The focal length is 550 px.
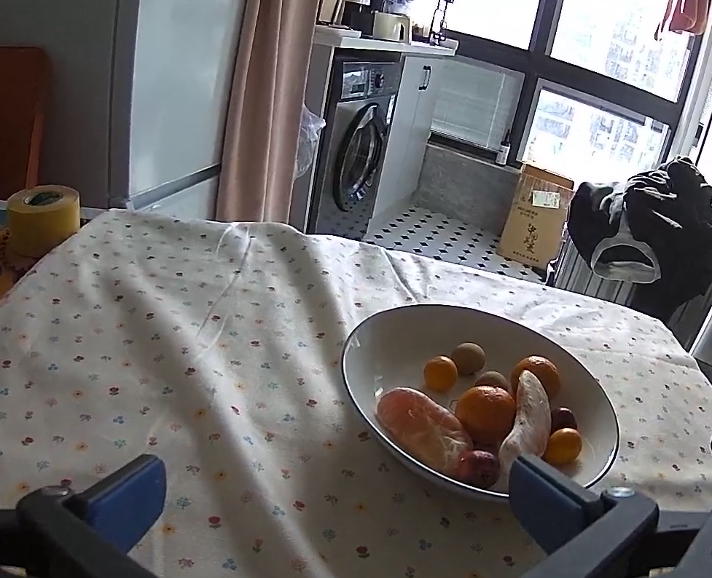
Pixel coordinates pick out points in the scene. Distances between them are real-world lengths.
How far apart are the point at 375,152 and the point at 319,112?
0.518 metres

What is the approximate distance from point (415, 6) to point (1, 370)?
2.847 metres

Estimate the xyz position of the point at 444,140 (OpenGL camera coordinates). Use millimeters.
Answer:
(495, 830, -2924)

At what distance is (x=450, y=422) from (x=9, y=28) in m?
1.233

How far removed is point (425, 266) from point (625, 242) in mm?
848

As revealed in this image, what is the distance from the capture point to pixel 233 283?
49.4 centimetres

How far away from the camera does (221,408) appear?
1.092 ft

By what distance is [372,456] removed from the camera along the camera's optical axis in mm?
336

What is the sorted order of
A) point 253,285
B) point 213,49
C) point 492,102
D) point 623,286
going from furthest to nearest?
point 492,102 > point 623,286 > point 213,49 > point 253,285

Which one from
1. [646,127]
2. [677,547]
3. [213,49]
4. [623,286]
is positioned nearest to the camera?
[677,547]

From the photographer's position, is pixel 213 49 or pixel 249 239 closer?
pixel 249 239

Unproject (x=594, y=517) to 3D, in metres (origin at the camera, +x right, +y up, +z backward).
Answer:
(0.047, -0.044, -0.092)

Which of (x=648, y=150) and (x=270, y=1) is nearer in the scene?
(x=270, y=1)

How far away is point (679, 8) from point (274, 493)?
2260 millimetres

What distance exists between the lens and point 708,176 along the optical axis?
5.950ft

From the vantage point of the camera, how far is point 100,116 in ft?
3.071

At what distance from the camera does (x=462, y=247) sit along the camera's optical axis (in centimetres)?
263.5

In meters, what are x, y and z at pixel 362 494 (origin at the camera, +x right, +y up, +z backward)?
(0.004, -0.122, -0.307)

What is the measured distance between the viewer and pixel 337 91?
1.681m

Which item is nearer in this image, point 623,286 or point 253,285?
point 253,285

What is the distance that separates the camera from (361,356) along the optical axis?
0.385 m

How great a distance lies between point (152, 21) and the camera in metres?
0.878

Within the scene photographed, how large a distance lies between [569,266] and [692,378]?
2.868 ft
